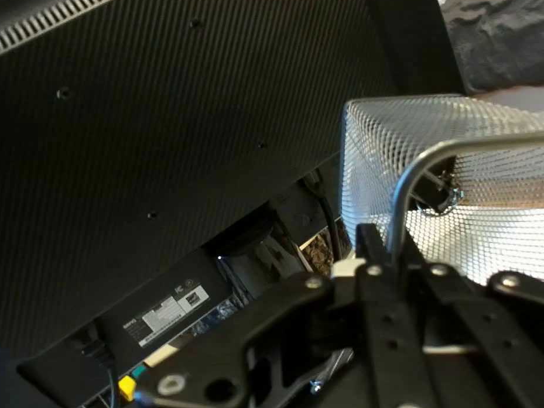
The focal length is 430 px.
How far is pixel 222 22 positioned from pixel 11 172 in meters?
0.173

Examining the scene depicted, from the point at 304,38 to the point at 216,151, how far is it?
0.368ft

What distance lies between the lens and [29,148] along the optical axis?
28.9 centimetres

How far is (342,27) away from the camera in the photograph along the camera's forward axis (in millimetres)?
346

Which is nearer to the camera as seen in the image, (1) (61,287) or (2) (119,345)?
(1) (61,287)

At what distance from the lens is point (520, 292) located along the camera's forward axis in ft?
0.359

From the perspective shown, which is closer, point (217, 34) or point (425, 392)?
point (425, 392)

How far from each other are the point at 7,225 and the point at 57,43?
12.3 cm

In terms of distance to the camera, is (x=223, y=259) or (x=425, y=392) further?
(x=223, y=259)

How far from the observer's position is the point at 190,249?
1.128 feet

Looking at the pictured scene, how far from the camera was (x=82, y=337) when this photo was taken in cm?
34.2

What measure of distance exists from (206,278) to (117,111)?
0.534 feet

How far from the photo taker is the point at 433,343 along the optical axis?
11.9cm

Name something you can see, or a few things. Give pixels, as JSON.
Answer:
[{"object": "gray pen holder", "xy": [499, 179]}]

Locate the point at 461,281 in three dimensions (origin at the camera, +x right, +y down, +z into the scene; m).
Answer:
(0.054, 0.022, 0.118)

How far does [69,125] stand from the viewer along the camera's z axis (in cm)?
29.4

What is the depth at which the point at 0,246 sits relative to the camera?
0.297 meters

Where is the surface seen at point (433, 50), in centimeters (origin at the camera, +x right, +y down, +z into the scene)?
(14.9, -14.3, 38.8)
